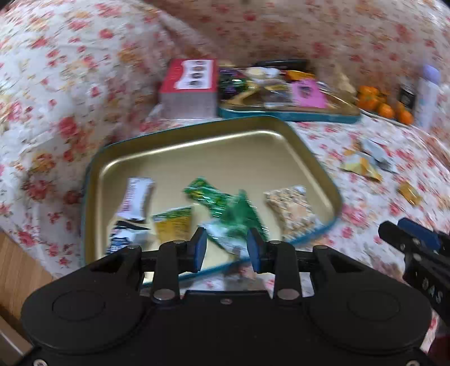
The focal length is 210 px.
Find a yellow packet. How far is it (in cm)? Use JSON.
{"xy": [173, 225], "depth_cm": 21.9}
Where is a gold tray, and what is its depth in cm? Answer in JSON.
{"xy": [174, 135], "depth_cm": 30.9}
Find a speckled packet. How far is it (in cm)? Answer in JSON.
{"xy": [292, 208], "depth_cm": 23.5}
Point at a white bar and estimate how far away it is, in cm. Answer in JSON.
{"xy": [136, 197], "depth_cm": 24.8}
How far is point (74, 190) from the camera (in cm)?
21.8
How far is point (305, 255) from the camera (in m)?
0.093
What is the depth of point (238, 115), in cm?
35.1
